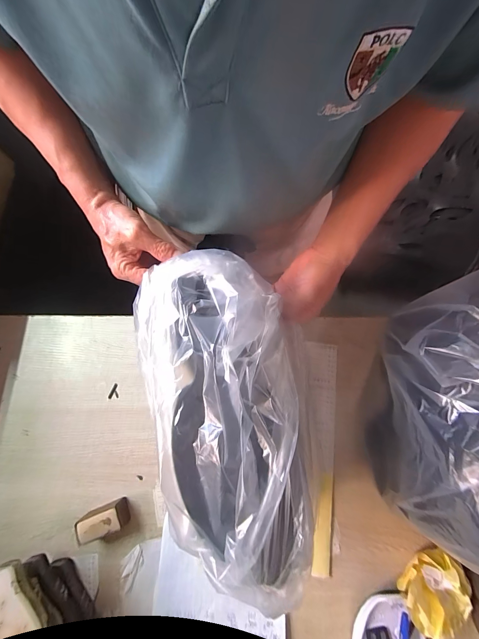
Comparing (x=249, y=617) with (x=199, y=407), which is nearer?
(x=199, y=407)

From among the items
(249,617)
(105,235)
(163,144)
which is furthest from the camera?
(249,617)

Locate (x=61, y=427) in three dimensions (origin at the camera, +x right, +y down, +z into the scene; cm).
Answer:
(-30.9, 18.7, 48.4)

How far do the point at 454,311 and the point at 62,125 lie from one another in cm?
47.8

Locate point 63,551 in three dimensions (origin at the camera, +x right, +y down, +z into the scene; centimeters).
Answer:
(-27.7, 36.5, 44.0)

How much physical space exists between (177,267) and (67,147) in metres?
0.18

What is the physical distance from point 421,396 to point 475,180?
1.14m

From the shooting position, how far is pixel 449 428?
10.27 inches

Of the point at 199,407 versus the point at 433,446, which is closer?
the point at 199,407

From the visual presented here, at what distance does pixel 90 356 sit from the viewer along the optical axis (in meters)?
0.51

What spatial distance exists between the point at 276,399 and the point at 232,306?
0.09m

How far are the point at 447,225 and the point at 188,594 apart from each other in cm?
127.1

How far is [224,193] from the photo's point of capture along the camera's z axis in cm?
26.1

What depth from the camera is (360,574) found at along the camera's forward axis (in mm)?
435

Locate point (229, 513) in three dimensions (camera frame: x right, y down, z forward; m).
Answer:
(-0.008, 0.156, 0.225)

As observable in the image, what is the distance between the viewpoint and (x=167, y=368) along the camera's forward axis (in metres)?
0.28

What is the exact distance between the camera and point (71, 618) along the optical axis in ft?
1.29

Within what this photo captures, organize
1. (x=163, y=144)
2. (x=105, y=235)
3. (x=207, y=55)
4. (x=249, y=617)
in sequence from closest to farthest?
(x=207, y=55) → (x=163, y=144) → (x=105, y=235) → (x=249, y=617)

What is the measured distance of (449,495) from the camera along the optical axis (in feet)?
0.86

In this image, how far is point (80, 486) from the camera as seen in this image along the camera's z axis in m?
0.47

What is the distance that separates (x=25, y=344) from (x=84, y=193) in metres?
0.35

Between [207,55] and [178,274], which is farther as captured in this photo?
[178,274]

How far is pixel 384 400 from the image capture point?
18.65 inches
